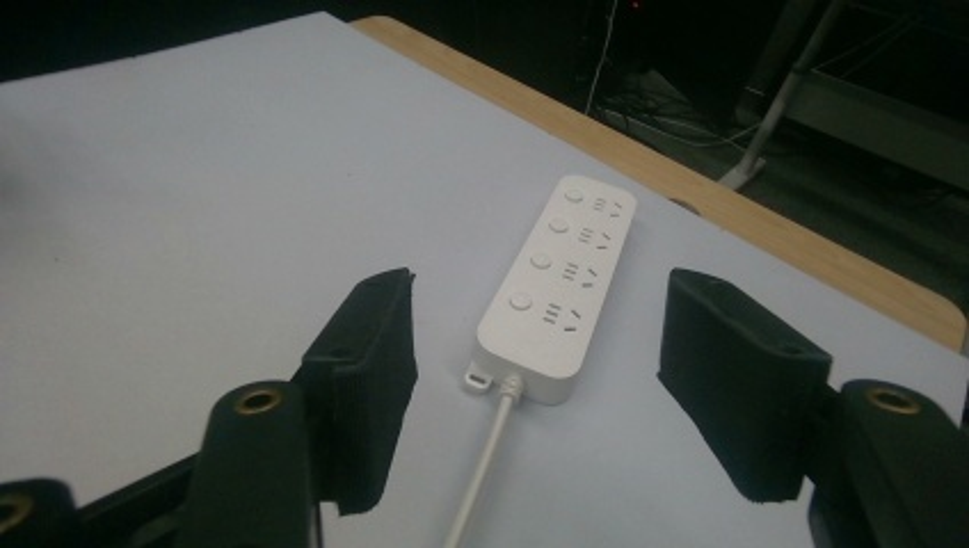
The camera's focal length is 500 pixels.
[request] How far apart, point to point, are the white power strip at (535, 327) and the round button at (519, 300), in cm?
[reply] 2.2 centimeters
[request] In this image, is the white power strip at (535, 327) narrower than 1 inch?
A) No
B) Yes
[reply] A) No
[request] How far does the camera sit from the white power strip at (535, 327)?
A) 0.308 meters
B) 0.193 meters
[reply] A) 0.308 meters
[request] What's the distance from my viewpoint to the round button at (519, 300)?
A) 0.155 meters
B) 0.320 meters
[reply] B) 0.320 meters
